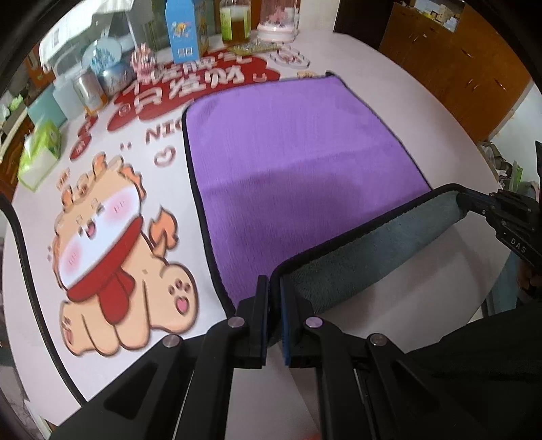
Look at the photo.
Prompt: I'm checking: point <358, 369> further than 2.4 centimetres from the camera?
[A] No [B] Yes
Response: B

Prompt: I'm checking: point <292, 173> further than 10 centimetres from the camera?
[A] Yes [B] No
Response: A

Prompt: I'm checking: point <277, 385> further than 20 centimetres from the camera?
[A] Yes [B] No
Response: B

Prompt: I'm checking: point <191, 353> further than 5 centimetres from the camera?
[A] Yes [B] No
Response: A

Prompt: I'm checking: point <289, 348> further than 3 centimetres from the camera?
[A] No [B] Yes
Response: B

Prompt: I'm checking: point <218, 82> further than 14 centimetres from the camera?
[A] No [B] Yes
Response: B

